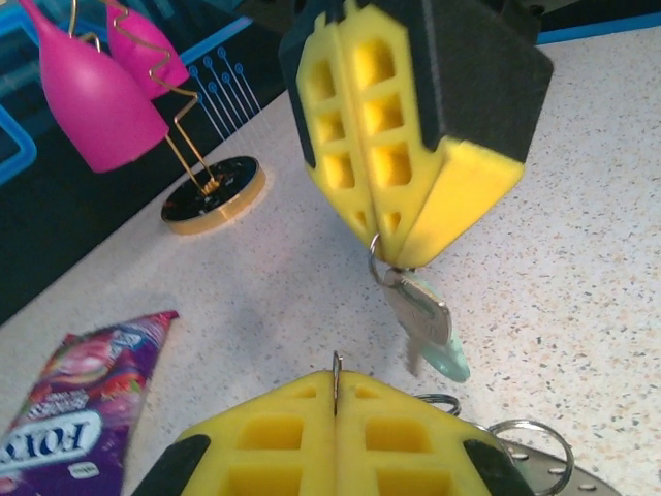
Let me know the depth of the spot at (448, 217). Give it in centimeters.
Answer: 10.0 cm from the camera.
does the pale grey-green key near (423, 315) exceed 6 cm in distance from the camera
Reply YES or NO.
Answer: YES
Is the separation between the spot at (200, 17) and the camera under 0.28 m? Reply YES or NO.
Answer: NO
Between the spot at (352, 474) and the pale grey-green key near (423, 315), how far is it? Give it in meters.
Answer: Looks like 0.061 m.
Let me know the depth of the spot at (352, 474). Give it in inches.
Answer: It's roughly 2.2 in from the lens.
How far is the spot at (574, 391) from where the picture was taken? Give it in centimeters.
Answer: The depth is 22.3 cm.
